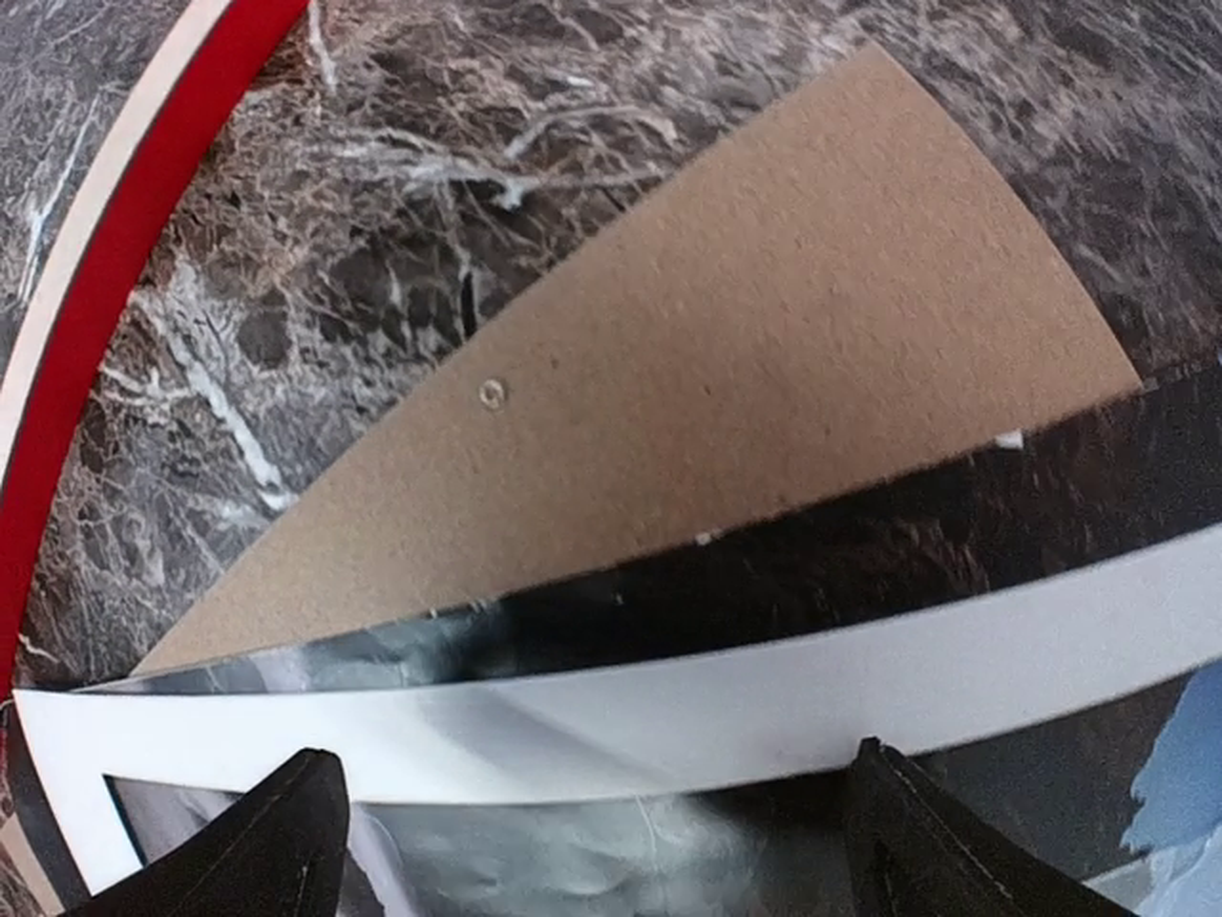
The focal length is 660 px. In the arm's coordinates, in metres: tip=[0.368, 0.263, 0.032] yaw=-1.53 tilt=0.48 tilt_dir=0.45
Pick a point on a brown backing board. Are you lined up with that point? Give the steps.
Brown backing board: pixel (833, 306)
Where the gripper would land: (612, 755)
Offset right in the picture ≈ 0.036 m
Offset up in the picture ≈ 0.077 m
Picture right, in the arm's axes = (cos(yaw), sin(yaw)) = (cos(-1.53), sin(-1.53)) = (0.041, -0.999)
Picture up, in the arm's axes = (-sin(yaw), cos(yaw)) = (0.999, 0.041)
Move = offset right * picture right + offset up * picture up = 0.036 * (0.041, -0.999) + 0.077 * (0.999, 0.041) = (0.078, -0.033) m
Goal = tip + move = (0.368, 0.263) + (0.078, -0.033) = (0.446, 0.230) m
Length of the move = sqrt(0.078^2 + (-0.033)^2) = 0.085 m
Lined up (within 0.02 m)? 0.085 >= 0.02, so no
